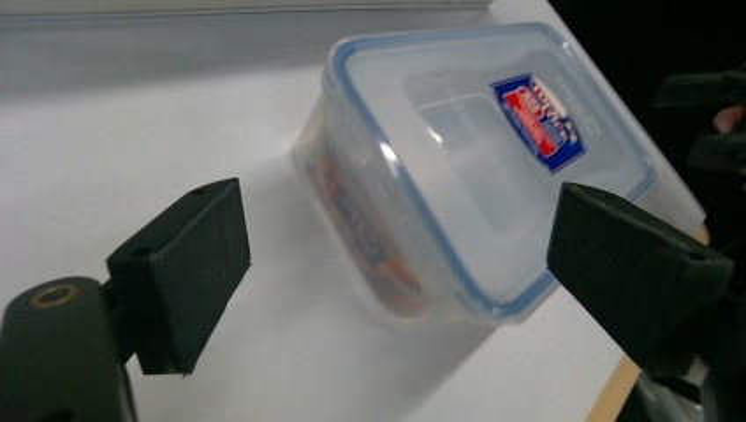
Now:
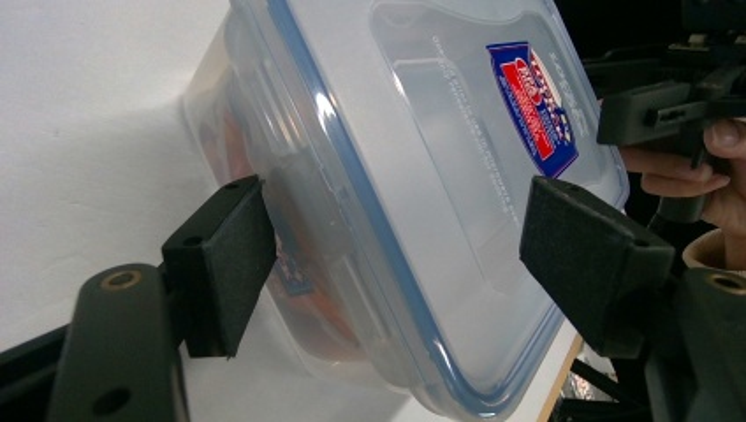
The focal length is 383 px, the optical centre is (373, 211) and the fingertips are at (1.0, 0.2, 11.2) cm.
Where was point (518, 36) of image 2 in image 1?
[521, 70]
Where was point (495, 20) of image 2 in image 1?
[499, 64]
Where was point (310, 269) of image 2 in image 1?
[383, 242]
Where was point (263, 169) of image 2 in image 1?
[348, 183]
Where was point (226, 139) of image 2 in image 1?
[323, 170]
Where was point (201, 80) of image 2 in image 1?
[304, 136]
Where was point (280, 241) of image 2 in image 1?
[363, 228]
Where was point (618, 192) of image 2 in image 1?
[641, 180]
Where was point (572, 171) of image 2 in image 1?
[579, 164]
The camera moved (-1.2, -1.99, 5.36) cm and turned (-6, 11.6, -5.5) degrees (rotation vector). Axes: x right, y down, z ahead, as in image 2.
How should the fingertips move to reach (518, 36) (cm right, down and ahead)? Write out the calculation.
Match in image 1: (521, 70)
Lens distortion: small
Corrected for the turn = (521, 70) rotated by (6, -11.6, 5.5) degrees = (456, 44)
Disparity in x = 456 - 518 = -62 px
Pixels from centre = 456 - 373 = 83 px
Depth = (focal length · move right - pixels from centre · move ahead) / disparity = (383 · (-1.2) - 83 · 5.36) / (-62) = (-459.6 - 444.88) / (-62) = -904.48 / (-62) = 14.6 cm
Right of the camera = (x - centre x) · depth / focal length = (518 - 373) · 14.6 / 383 = 5.5 cm
Down from the camera = (y - centre y) · depth / focal length = (36 - 211) · 14.6 / 383 = -6.7 cm
Offset = (right, down, depth) - fingertips = (5.5, -6.7, 14.6) - (1.0, 0.2, 11.2) = (4.5, -6.9, 3.4) cm
Between the fingers? no
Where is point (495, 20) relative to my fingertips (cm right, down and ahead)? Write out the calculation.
Match in image 1: (499, 64)
Lens distortion: small
Corrected for the turn = (499, 64) rotated by (6, -11.6, 5.5) degrees = (436, 34)
Disparity in x = 436 - 495 = -59 px
Pixels from centre = 436 - 373 = 63 px
Depth = (focal length · move right - pixels from centre · move ahead) / disparity = (383 · (-1.2) - 63 · 5.36) / (-59) = (-459.6 - 337.68) / (-59) = -797.28 / (-59) = 13.5 cm
Right of the camera = (x - centre x) · depth / focal length = (495 - 373) · 13.5 / 383 = 4.3 cm
Down from the camera = (y - centre y) · depth / focal length = (20 - 211) · 13.5 / 383 = -6.7 cm
Offset = (right, down, depth) - fingertips = (4.3, -6.7, 13.5) - (1.0, 0.2, 11.2) = (3.3, -6.9, 2.3) cm
Between the fingers? no
